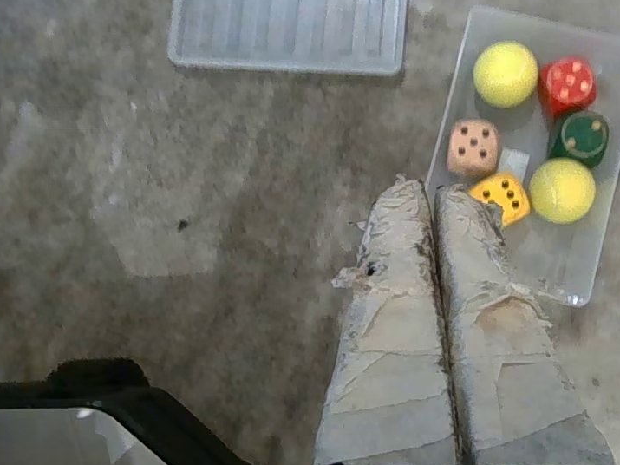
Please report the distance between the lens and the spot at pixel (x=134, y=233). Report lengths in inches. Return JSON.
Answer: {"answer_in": 26.8}
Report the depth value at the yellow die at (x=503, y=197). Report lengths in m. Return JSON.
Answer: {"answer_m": 0.543}
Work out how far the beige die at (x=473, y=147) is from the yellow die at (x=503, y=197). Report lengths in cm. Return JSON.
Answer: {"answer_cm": 6.1}
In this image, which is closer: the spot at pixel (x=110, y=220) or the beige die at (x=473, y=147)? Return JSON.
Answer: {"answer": "beige die at (x=473, y=147)"}
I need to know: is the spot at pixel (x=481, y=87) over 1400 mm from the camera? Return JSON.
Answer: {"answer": false}
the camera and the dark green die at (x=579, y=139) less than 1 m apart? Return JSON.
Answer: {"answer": true}
